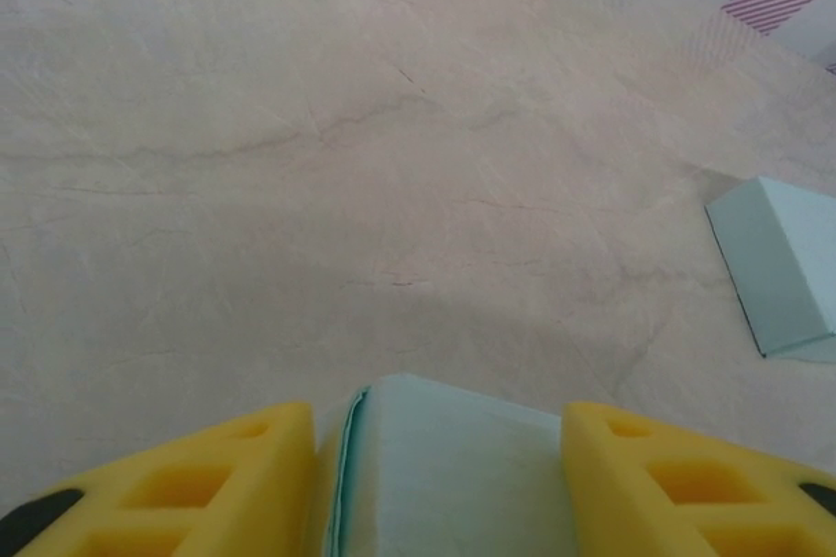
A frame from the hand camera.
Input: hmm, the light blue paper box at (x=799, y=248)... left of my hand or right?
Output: Right, no doubt.
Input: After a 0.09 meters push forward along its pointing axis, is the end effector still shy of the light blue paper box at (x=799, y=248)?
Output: Yep
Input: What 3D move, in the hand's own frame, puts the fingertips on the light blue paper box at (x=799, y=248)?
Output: Shift 0.213 meters to the right, 0.074 meters down and 0.205 meters forward.
